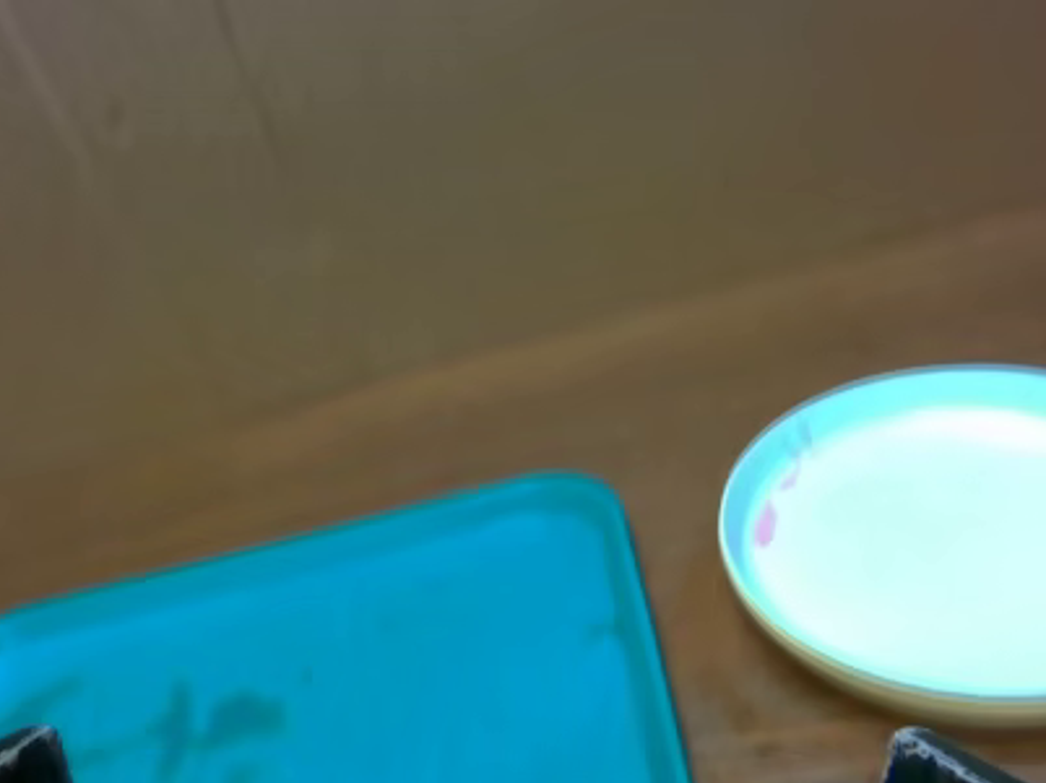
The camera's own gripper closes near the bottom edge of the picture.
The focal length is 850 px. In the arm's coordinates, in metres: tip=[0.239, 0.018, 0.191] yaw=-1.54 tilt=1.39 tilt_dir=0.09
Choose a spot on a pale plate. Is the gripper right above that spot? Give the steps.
Pale plate: at (995, 529)
Spot straight below the gripper: below the image
Gap right in the image ≈ 0.165 m
Gap up in the image ≈ 0.214 m
Image right, in the arm's axes = (cos(yaw), sin(yaw)) = (cos(-1.54), sin(-1.54)) = (0.031, -1.000)
Image up, in the arm's axes = (-sin(yaw), cos(yaw)) = (1.000, 0.031)
Move = gap right × image right + gap up × image up = 0.165 × (0.031, -1.000) + 0.214 × (1.000, 0.031) = (0.219, -0.158) m
New position = tip + move = (0.239, 0.018) + (0.219, -0.158) = (0.458, -0.140) m
Length of the move = √(0.219² + (-0.158)²) = 0.270 m
Lined up (within 0.02 m)? 0.270 ≥ 0.02, so no
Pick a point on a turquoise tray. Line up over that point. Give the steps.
Turquoise tray: at (355, 703)
Spot straight below the gripper: below the image
Gap right in the image ≈ -0.122 m
Gap up in the image ≈ 0.195 m
Image right, in the arm's axes = (cos(yaw), sin(yaw)) = (cos(-1.54), sin(-1.54)) = (0.031, -1.000)
Image up, in the arm's axes = (-sin(yaw), cos(yaw)) = (1.000, 0.031)
Move = gap right × image right + gap up × image up = -0.122 × (0.031, -1.000) + 0.195 × (1.000, 0.031) = (0.191, 0.128) m
New position = tip + move = (0.239, 0.018) + (0.191, 0.128) = (0.430, 0.146) m
Length of the move = √(0.191² + 0.128²) = 0.230 m
Lined up before moving (within 0.02 m)? 0.230 ≥ 0.02, so no
